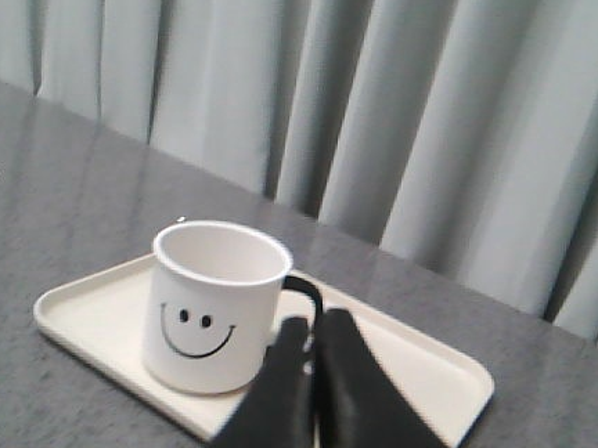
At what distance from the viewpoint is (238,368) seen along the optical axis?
461mm

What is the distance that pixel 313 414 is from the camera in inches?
3.52

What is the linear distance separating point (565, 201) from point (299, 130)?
0.304 meters

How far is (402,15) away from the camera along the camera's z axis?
27.66 inches

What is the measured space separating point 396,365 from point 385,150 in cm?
30.7

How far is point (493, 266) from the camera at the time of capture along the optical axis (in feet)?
2.319

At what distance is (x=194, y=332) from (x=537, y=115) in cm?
40.2

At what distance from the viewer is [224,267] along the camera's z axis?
0.515 m

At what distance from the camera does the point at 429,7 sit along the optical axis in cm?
70.4

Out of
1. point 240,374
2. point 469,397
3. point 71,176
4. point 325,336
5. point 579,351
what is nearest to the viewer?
point 325,336

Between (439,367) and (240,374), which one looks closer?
(240,374)

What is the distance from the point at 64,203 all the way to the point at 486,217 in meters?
0.433

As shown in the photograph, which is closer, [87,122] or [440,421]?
[440,421]

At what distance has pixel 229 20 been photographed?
793 mm

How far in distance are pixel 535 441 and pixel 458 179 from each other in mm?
305

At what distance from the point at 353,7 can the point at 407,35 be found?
7.5cm

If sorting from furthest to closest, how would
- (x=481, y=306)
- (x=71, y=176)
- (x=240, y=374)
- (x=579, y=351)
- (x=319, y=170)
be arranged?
(x=319, y=170) > (x=71, y=176) > (x=481, y=306) > (x=579, y=351) > (x=240, y=374)

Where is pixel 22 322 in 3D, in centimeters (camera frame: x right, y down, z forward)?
(-19.7, 7.0, 49.9)

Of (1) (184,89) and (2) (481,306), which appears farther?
(1) (184,89)

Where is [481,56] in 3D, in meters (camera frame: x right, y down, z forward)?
(0.181, -0.167, 0.666)

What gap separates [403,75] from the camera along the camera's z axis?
73.8 centimetres

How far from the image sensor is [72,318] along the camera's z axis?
51.4 cm

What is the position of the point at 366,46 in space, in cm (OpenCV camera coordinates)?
(7.2, -19.1, 72.2)
